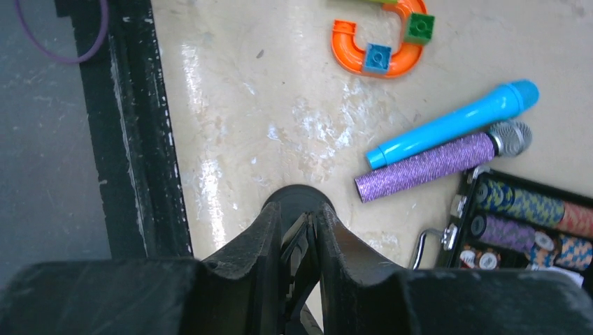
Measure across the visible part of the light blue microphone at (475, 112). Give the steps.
True size ≈ 23.2 cm
Edges: (367, 154), (538, 89)
Size in the image = √((538 - 367)² + (154 - 89)²) = 183 px
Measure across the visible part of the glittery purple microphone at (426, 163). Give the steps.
True size ≈ 23.2 cm
Edges: (357, 185), (530, 132)
Size in the image = √((530 - 357)² + (185 - 132)²) = 181 px
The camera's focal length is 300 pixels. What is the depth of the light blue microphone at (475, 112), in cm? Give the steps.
Depth = focal length × true size / size in the image = 300 × 23.2 / 183 = 38.0 cm
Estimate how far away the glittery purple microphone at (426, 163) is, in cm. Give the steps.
Depth = focal length × true size / size in the image = 300 × 23.2 / 181 = 38.5 cm
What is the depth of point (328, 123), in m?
0.430
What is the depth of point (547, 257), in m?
0.397
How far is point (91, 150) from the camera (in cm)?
42.3
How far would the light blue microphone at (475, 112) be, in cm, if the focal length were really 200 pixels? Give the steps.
Depth = focal length × true size / size in the image = 200 × 23.2 / 183 = 25.4 cm
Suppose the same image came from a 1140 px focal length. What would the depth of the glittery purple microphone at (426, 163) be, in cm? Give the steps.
Depth = focal length × true size / size in the image = 1140 × 23.2 / 181 = 146.1 cm
